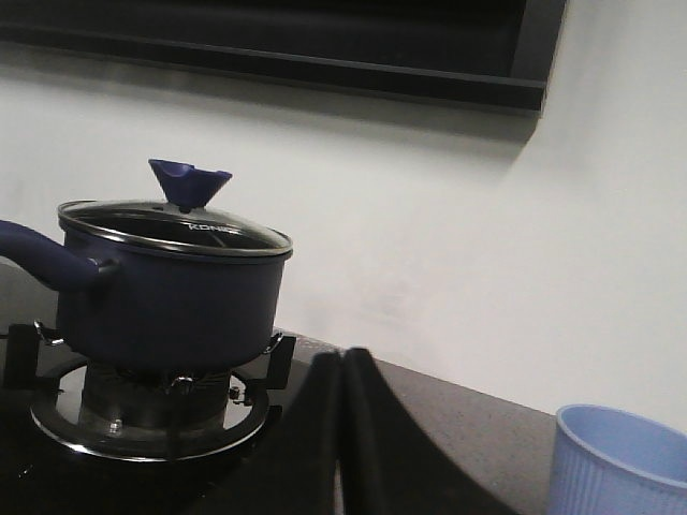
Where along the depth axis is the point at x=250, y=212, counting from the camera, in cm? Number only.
66.4
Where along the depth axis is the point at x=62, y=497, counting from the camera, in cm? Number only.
29.8
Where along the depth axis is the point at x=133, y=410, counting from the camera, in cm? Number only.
37.0
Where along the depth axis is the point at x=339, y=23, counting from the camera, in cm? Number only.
55.8
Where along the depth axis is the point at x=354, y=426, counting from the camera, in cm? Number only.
8.1
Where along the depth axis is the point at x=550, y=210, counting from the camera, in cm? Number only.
55.2
